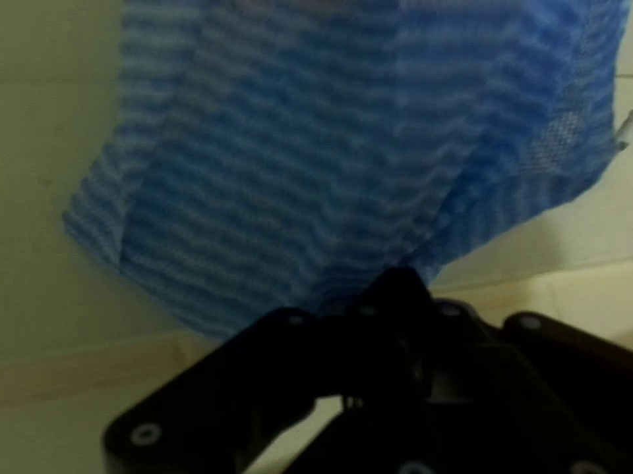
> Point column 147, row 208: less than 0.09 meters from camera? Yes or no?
No
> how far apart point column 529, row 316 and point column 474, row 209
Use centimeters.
roughly 3.8 centimeters
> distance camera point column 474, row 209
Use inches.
Maybe 5.9 inches.
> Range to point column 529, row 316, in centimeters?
It's about 12.5 centimeters away.
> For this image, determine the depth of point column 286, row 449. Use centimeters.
It's roughly 11.6 centimeters from the lens.
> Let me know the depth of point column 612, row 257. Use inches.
It's roughly 8.9 inches from the lens.
